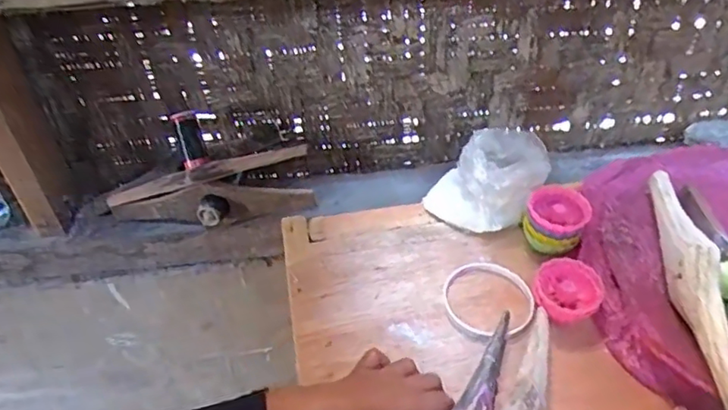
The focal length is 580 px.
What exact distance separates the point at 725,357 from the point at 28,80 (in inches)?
34.73

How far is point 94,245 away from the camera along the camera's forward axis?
86.8cm

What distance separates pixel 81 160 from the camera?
899mm

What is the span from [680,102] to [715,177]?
0.896ft

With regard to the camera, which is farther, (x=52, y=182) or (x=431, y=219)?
(x=52, y=182)

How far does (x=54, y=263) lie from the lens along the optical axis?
85.4cm

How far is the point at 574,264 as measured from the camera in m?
0.576

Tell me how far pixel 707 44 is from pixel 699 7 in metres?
0.063

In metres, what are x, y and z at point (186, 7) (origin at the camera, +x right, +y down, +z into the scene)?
(-0.237, -0.265, 0.779)

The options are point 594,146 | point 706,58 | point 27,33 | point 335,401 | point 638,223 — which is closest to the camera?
point 335,401

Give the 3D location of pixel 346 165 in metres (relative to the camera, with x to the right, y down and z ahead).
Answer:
(-0.028, -0.064, 0.956)

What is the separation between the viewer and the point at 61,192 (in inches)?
34.78

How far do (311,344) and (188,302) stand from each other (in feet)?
1.388

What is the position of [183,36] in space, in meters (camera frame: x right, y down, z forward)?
(-0.252, -0.235, 0.814)

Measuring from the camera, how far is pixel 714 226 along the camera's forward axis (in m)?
0.590

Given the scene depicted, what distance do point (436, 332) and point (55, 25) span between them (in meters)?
0.624

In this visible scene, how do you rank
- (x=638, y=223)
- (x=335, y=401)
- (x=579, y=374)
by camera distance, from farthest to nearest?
(x=638, y=223)
(x=579, y=374)
(x=335, y=401)

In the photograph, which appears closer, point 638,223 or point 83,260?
point 638,223

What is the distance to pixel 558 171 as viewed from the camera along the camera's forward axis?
87.3cm

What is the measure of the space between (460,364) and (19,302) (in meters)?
0.725

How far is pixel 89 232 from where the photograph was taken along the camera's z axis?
0.876 meters

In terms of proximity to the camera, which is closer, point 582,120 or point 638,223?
point 638,223

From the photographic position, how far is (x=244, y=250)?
87.8cm
